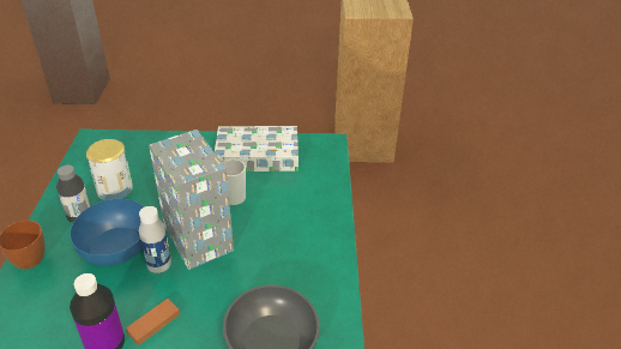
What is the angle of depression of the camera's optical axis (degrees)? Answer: About 41 degrees.
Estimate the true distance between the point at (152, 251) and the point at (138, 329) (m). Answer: About 0.13 m.
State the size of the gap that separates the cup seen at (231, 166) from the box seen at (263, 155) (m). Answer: About 0.05 m.
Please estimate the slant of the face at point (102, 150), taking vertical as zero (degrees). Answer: About 90 degrees.
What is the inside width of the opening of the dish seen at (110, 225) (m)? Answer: About 0.14 m.
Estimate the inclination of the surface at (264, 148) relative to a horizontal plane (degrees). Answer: About 0 degrees.
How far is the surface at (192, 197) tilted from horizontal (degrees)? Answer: About 90 degrees.
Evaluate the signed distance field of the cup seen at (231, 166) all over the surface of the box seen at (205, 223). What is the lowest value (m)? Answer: About 0.04 m.
